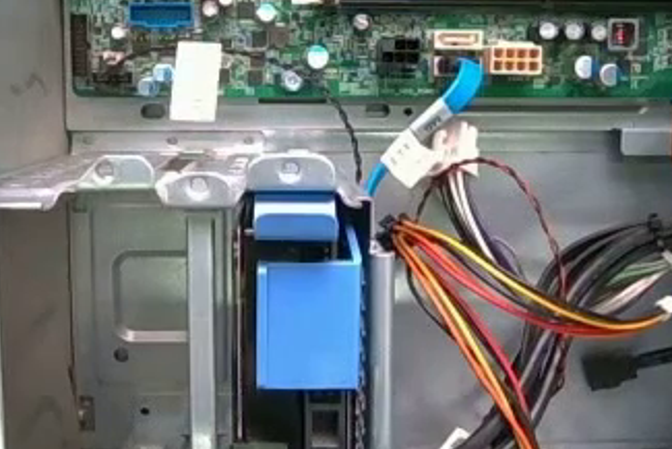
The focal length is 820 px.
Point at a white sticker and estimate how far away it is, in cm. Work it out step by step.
Pixel: (195, 92)
Endpoints: (192, 121), (199, 41)
Apparent size = √((199 - 192)² + (121 - 41)²) = 80 px
True size ≈ 2.4 cm
Distance = focal length × true size / apparent size = 820 × 2.4 / 80 = 24.6 cm
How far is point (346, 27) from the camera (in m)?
0.295
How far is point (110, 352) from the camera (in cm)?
32.2
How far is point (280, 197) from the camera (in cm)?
16.1
